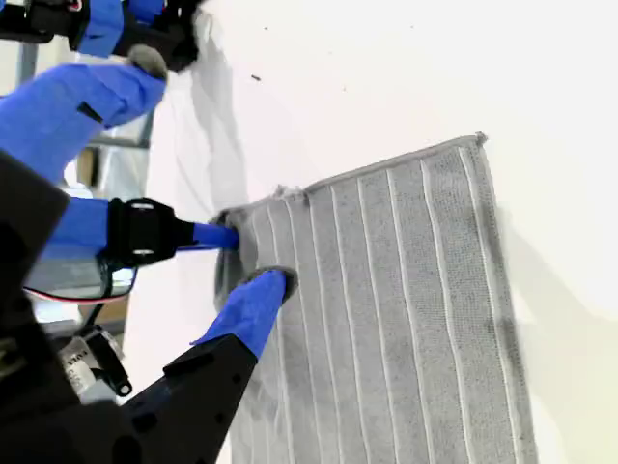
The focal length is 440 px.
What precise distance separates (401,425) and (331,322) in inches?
3.14

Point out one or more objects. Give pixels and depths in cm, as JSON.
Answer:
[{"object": "towel", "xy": [406, 308], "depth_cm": 26.1}]

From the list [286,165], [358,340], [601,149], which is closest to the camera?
[601,149]

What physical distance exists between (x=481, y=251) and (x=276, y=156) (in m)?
0.20

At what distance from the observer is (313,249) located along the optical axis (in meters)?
0.33

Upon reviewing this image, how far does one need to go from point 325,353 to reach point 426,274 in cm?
10.3

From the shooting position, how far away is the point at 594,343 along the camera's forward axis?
0.19 meters

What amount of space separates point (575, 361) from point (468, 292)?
56mm

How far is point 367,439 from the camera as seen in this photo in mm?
281

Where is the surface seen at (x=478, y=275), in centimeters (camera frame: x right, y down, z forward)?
(8.6, 2.3, 22.7)

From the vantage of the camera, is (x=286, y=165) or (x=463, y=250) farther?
(x=286, y=165)

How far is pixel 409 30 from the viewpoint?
0.863 feet

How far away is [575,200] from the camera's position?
0.633ft

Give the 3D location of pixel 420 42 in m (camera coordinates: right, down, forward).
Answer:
(0.064, -0.111, 0.258)

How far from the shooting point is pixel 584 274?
0.19 metres

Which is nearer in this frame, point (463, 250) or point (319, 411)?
point (463, 250)

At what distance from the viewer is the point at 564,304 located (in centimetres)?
19.7

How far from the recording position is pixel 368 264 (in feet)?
0.93
